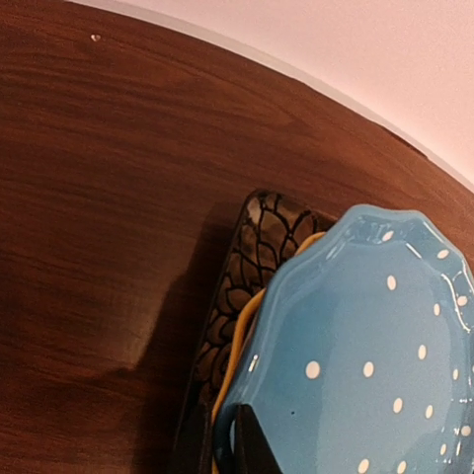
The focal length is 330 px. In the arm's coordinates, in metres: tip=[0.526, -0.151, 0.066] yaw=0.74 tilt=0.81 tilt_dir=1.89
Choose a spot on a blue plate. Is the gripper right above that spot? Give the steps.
Blue plate: at (363, 375)
Going straight down, the gripper lands at: (174, 394)
Offset right in the image ≈ 0.071 m
Offset up in the image ≈ 0.008 m
Image right, in the arm's axes = (cos(yaw), sin(yaw)) = (cos(0.74), sin(0.74)) = (0.738, 0.674)
Image up, in the arm's axes = (-sin(yaw), cos(yaw)) = (-0.674, 0.738)
Move = offset right * image right + offset up * image up = 0.071 * (0.738, 0.674) + 0.008 * (-0.674, 0.738) = (0.047, 0.054) m
New position = tip + move = (0.526, -0.151) + (0.047, 0.054) = (0.573, -0.097) m
Length of the move = sqrt(0.047^2 + 0.054^2) = 0.072 m
Lined up (within 0.02 m)? 0.072 >= 0.02, so no
